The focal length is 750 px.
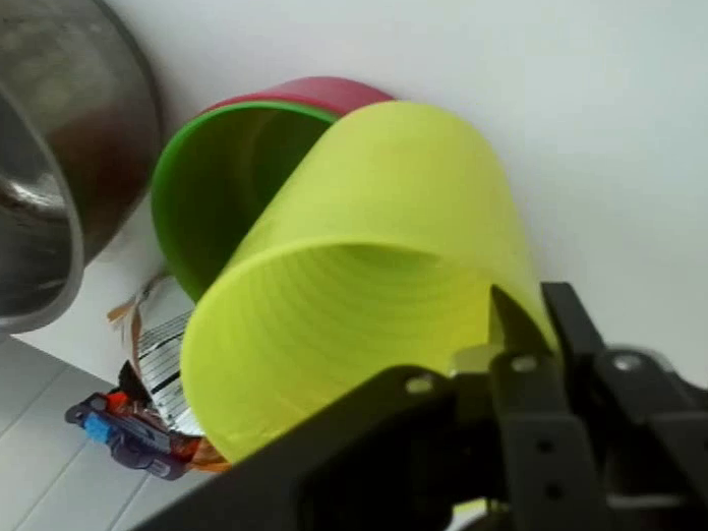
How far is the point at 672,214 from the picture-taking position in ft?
0.884

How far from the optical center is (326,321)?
0.692 ft

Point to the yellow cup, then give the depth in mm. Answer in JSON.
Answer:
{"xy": [406, 172], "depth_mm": 165}

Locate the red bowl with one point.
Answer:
(325,89)

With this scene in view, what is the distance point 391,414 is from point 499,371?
0.080 feet

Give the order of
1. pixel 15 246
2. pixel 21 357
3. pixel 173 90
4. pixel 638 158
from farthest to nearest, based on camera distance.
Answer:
pixel 21 357, pixel 15 246, pixel 173 90, pixel 638 158

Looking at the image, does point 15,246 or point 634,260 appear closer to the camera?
point 634,260

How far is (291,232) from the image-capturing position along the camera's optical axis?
0.144 meters

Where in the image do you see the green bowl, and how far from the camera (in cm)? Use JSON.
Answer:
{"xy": [201, 182], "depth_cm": 28.2}

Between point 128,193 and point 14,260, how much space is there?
0.258ft

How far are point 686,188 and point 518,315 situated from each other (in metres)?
0.148

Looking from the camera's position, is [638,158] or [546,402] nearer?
[546,402]

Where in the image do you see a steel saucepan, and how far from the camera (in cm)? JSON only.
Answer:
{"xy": [80, 80], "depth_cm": 26.8}

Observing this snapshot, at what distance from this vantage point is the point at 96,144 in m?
0.272

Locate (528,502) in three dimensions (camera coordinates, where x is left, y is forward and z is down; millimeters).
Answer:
(-20, 86, 27)

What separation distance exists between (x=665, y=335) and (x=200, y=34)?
22.4 centimetres

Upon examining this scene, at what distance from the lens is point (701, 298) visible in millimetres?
286

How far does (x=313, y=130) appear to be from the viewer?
0.296 metres

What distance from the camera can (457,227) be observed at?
0.146 metres

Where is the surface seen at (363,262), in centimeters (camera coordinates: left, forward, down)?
(-0.3, 23.1, -0.1)

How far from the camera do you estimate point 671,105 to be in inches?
9.68
